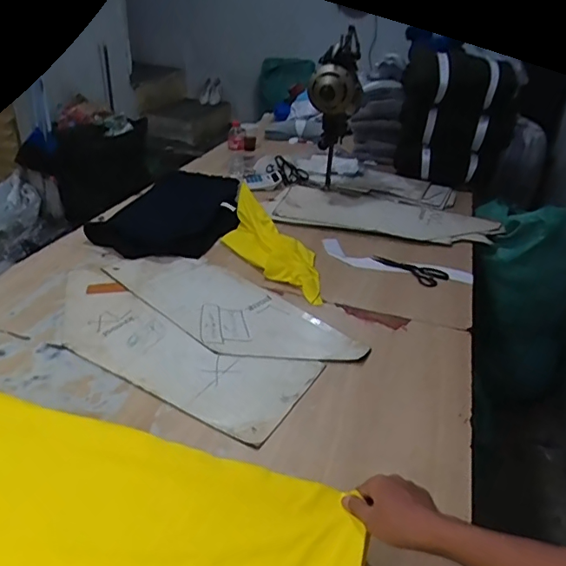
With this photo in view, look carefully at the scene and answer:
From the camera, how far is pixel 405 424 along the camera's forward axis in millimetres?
927

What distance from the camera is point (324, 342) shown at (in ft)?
3.609

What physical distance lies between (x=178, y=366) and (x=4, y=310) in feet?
1.475

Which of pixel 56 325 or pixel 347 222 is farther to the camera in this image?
pixel 347 222

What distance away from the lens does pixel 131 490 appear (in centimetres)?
67.7

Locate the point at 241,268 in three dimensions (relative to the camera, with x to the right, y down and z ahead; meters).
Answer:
(-0.111, -0.039, 1.354)

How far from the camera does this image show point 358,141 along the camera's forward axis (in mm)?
2167

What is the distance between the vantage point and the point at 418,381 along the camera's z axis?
1.005m

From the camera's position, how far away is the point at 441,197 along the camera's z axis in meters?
1.791

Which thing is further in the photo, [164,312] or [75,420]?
[164,312]

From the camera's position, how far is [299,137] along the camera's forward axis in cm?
231.6

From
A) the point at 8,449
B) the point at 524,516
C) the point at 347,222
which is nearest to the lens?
the point at 8,449

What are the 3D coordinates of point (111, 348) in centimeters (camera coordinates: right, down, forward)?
(-36.9, 14.1, 108.1)

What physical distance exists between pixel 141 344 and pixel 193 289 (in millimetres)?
222

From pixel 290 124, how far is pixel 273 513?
206.6 cm

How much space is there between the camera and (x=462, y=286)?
4.449 feet

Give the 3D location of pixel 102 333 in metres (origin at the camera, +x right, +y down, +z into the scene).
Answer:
(-0.401, 0.113, 1.118)

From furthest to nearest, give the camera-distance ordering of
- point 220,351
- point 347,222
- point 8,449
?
point 347,222, point 220,351, point 8,449

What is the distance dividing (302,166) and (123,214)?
0.681m

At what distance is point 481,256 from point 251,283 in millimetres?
720

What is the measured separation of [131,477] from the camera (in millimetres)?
689

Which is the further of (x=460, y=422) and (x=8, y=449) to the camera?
(x=460, y=422)

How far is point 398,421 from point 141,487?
18.85 inches
